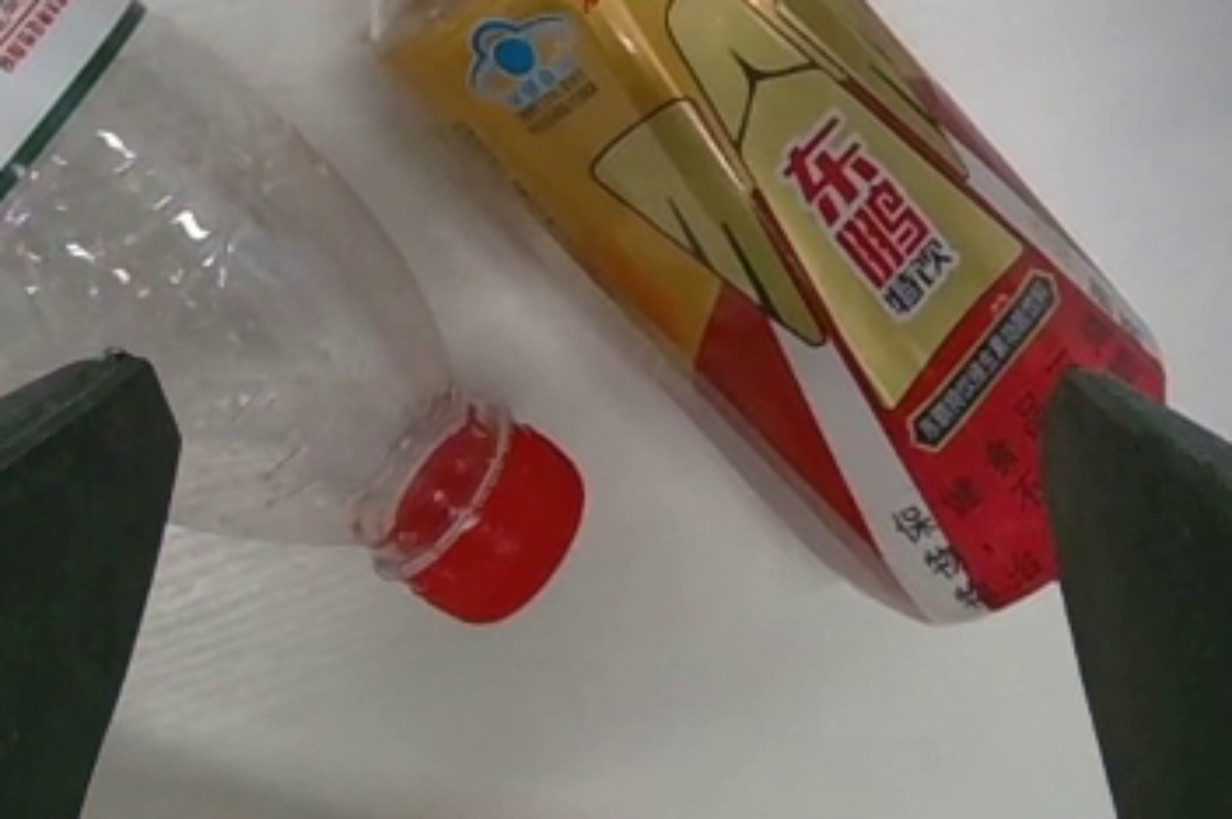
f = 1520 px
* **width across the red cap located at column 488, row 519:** 0.03 meters.
